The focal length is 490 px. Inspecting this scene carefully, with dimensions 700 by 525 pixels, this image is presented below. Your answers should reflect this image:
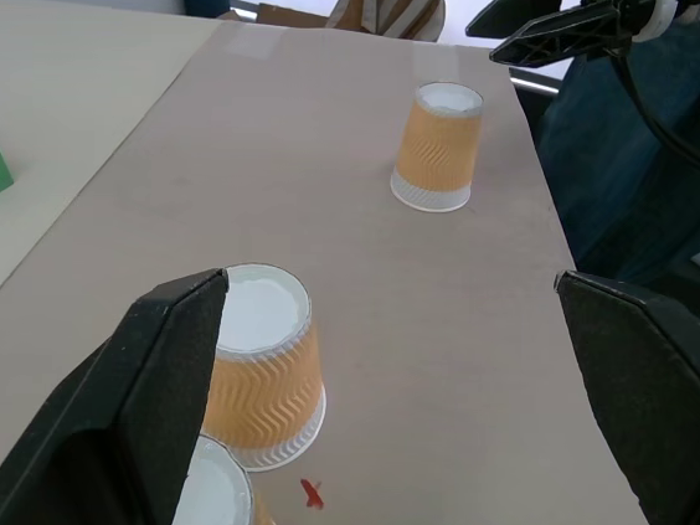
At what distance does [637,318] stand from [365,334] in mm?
240

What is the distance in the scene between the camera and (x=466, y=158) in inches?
15.20

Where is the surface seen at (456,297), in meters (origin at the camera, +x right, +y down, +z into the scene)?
(0.073, 0.024, 0.339)

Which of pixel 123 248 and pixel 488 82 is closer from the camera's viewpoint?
pixel 123 248

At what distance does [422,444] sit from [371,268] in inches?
5.24

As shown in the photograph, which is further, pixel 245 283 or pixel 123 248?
pixel 123 248

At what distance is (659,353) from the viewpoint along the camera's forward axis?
0.071 metres

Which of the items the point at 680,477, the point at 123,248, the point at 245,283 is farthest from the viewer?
the point at 123,248

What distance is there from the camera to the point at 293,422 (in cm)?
23.6

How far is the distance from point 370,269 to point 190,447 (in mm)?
277

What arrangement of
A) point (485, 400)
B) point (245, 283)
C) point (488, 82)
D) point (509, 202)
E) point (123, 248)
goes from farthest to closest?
point (488, 82)
point (509, 202)
point (123, 248)
point (485, 400)
point (245, 283)

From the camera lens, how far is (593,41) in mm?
313

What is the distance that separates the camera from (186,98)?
52.6cm

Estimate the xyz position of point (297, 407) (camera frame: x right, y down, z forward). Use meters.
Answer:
(-0.025, 0.069, 0.234)

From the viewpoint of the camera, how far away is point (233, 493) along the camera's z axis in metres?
0.155

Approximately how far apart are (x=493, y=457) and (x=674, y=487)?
20.6cm

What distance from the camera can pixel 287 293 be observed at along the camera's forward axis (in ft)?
0.720

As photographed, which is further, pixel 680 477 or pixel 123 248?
pixel 123 248

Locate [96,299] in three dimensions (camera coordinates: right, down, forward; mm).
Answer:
(-165, 24, 317)

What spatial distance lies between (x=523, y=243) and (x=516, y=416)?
155 millimetres

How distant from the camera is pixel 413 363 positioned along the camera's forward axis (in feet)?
0.978

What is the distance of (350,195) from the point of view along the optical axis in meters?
0.415

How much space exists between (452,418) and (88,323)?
0.226m
